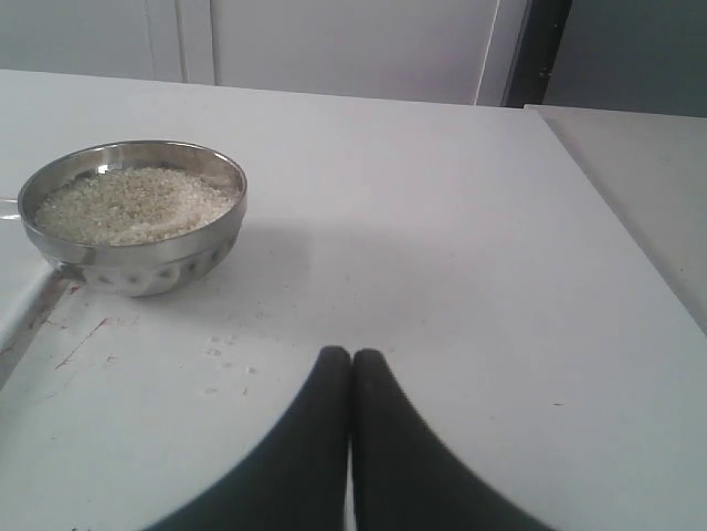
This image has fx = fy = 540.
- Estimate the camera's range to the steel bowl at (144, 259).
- 33.3 cm
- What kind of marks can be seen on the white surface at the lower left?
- There are small reddish smudges and a thin reddish streak.
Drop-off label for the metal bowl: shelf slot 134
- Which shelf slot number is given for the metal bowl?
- Slot 134.
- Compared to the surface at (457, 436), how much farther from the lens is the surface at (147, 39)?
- 76.4 cm
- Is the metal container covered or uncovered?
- Uncovered.
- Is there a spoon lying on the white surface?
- No, there isn't.
